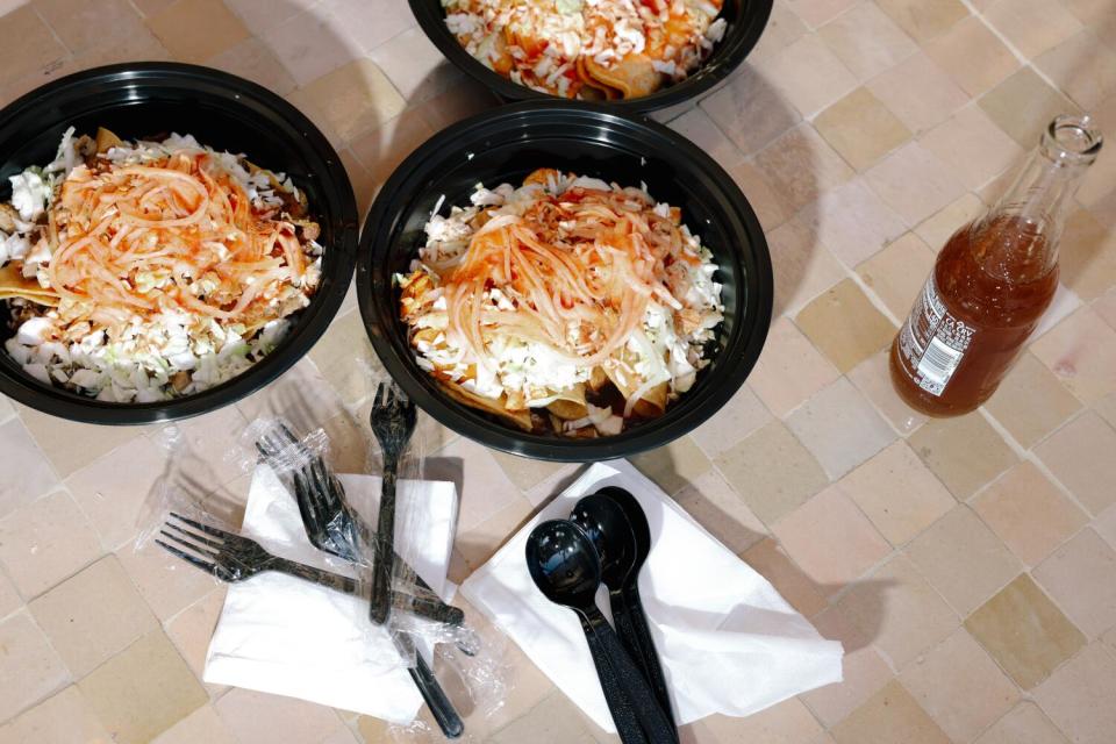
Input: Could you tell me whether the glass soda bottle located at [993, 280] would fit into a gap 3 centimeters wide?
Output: no
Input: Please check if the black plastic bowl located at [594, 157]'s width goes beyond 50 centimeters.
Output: no
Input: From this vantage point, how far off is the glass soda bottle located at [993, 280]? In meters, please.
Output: around 0.768 meters
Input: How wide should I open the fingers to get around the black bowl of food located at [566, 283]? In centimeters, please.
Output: around 21.3 centimeters
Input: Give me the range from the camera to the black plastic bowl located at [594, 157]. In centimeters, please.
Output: around 87.8 centimeters
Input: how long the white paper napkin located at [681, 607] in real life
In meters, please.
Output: around 0.189 meters
